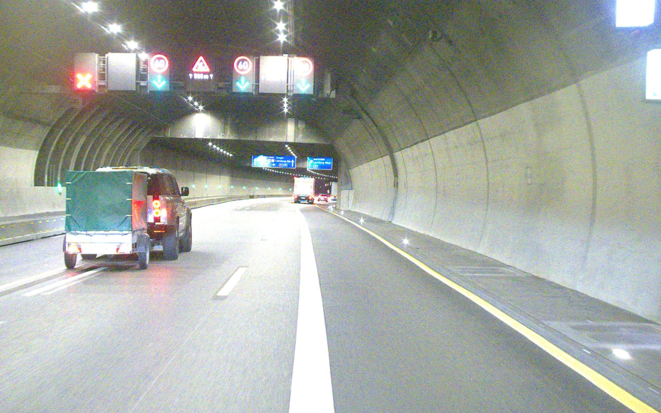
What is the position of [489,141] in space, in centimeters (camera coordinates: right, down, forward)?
(370, -150, 2766)

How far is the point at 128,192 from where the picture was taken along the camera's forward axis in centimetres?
1972

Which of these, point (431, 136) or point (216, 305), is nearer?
point (216, 305)

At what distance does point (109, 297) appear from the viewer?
51.0 ft

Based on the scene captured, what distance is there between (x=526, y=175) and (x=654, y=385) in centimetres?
1491

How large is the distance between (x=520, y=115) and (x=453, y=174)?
1242 centimetres

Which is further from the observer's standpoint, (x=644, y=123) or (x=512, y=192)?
(x=512, y=192)

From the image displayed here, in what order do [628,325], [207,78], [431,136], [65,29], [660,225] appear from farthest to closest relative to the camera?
[207,78] > [65,29] > [431,136] > [660,225] > [628,325]

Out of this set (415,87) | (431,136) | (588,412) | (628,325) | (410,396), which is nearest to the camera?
(588,412)

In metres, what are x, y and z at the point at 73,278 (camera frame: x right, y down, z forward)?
(-4.29, 1.18, 19.83)

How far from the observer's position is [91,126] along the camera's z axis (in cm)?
6584

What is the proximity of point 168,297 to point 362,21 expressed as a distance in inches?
764

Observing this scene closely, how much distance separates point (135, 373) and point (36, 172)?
47454 mm

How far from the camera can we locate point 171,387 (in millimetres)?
8812

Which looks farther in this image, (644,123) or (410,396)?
(644,123)

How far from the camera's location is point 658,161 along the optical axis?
46.8ft

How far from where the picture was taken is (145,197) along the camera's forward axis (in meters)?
21.5

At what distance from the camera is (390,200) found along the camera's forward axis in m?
61.1

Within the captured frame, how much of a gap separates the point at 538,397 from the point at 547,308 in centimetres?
574

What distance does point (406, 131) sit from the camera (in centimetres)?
4634

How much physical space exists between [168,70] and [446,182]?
14.8m

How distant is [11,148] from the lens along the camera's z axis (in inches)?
1971

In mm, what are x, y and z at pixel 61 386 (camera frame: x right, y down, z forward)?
(-1988, 1325, 8793)
